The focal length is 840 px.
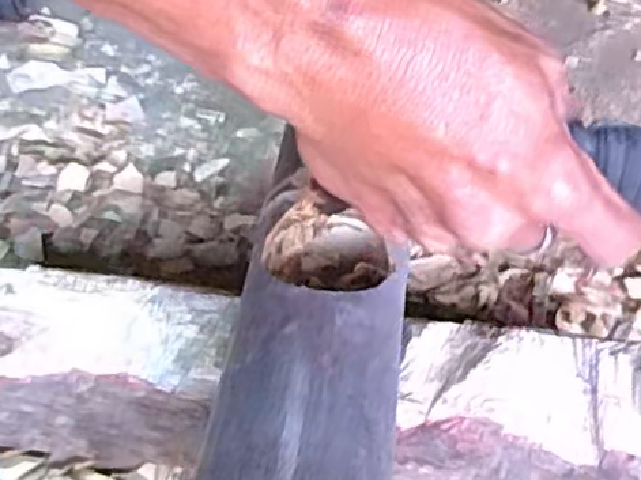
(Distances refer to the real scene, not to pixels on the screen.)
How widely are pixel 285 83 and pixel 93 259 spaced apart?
21.0 centimetres

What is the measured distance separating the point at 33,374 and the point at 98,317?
3.3 cm

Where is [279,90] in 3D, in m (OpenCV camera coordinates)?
(-0.012, -0.043, 0.244)

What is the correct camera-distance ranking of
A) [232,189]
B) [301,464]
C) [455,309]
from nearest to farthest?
1. [301,464]
2. [455,309]
3. [232,189]

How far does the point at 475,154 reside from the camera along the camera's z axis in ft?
0.769

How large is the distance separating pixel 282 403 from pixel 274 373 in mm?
13

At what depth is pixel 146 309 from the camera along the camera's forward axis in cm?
32.8

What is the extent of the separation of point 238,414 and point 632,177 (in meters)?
0.141

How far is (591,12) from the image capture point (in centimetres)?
55.6

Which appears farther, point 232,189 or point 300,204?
point 232,189

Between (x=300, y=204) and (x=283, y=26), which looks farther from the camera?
(x=300, y=204)

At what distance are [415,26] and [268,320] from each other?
106 mm

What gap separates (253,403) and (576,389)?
0.467ft

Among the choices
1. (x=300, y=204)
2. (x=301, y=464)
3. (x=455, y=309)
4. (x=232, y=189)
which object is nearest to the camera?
(x=301, y=464)

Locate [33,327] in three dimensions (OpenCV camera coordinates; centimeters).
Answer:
(-11.0, 3.4, 32.4)

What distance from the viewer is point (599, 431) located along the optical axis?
31.3 cm

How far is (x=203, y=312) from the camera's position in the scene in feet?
1.080

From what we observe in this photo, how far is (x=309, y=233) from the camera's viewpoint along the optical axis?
12.49 inches

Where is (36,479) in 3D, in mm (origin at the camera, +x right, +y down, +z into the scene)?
(-114, 96, 335)

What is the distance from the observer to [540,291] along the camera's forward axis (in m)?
0.405

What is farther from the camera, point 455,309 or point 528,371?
point 455,309

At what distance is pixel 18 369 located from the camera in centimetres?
31.0

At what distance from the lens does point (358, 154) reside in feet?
0.824
